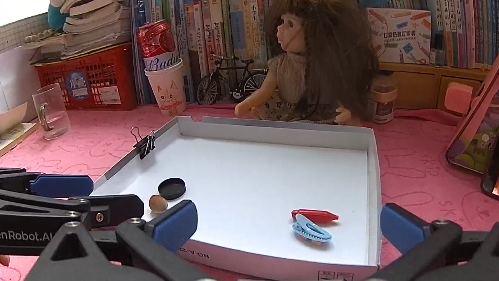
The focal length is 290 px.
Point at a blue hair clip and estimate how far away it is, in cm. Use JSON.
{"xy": [304, 227], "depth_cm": 25.3}
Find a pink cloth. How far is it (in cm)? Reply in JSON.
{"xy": [419, 180], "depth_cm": 33.0}
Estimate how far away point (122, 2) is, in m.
0.501
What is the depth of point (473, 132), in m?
0.314
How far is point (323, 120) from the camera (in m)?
0.435
